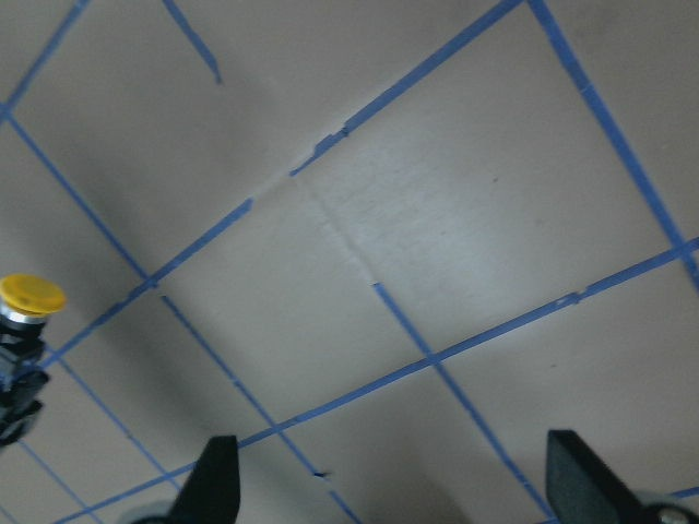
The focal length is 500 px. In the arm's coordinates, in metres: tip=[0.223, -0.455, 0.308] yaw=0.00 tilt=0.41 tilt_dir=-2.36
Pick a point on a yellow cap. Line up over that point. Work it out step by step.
Yellow cap: at (30, 295)
Going straight down, the gripper lands at: (471, 200)
Error right in the image ≈ -0.376 m
Error up in the image ≈ -0.078 m
Image right, in the arm's axes = (cos(yaw), sin(yaw)) = (cos(0.00), sin(0.00)) = (1.000, 0.000)
Image up, in the arm's axes = (-sin(yaw), cos(yaw)) = (0.000, 1.000)
Move = error right × image right + error up × image up = -0.376 × (1.000, 0.000) + (-0.078) × (0.000, 1.000) = (-0.376, -0.078) m
Target = tip + move = (0.223, -0.455) + (-0.376, -0.078) = (-0.153, -0.533) m
Distance to move = √((-0.376)² + (-0.078)²) = 0.384 m
Lined up before moving (within 0.02 m)? 0.384 ≥ 0.02, so no
